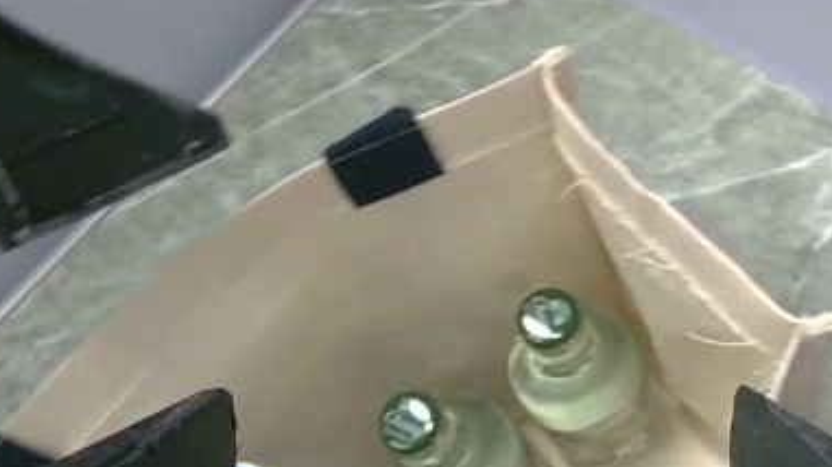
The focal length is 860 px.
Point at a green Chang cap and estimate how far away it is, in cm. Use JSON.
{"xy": [411, 417], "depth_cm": 36.0}
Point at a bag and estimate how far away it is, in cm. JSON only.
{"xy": [367, 280], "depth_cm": 36.8}
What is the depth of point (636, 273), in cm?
32.9
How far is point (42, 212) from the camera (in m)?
0.261
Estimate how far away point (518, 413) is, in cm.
50.5
